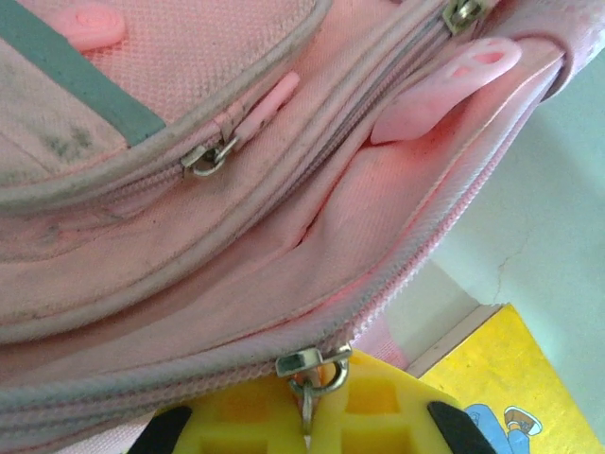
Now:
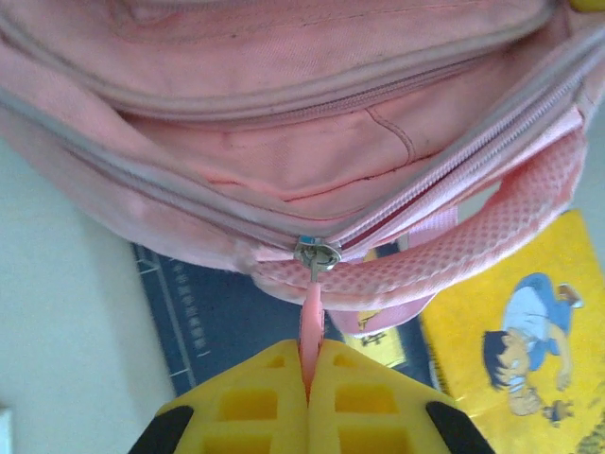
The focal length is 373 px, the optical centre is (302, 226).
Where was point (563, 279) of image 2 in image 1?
[510, 402]
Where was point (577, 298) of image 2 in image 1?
[531, 421]
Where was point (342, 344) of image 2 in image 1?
moved
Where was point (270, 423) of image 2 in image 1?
on the gripper
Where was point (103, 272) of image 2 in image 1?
out of view
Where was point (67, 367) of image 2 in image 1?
out of view
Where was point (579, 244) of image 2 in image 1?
[522, 349]
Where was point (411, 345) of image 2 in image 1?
out of view
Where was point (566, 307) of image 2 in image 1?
[520, 438]
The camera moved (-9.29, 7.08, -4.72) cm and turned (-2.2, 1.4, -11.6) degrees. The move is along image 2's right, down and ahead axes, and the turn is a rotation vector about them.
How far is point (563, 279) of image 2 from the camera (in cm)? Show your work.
Same point in image 1: (510, 402)
Lens distortion: small
Without the rotation = (510, 402) rotated by (2.2, -1.4, 11.6) degrees = (458, 419)
Parallax in y = 419 − 279 = 140 px
Pixels from centre = 419 − 226 = 193 px
Depth = (focal length × move down − pixels from centre × move ahead) ÷ parallax = (373 × 7.08 − 193 × (-4.72)) ÷ 140 = (2640.84 − (-910.96)) ÷ 140 = 3551.8 ÷ 140 = 25.4 cm
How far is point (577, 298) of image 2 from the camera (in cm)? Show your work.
Same point in image 1: (531, 421)
Lens distortion: small
Without the rotation = (531, 421) rotated by (2.2, -1.4, 11.6) degrees = (473, 440)
Parallax in y = 440 − 298 = 142 px
Pixels from centre = 440 − 226 = 214 px
Depth = (focal length × move down − pixels from centre × move ahead) ÷ parallax = (373 × 7.08 − 214 × (-4.72)) ÷ 142 = (2640.84 − (-1010.08)) ÷ 142 = 3650.92 ÷ 142 = 25.7 cm
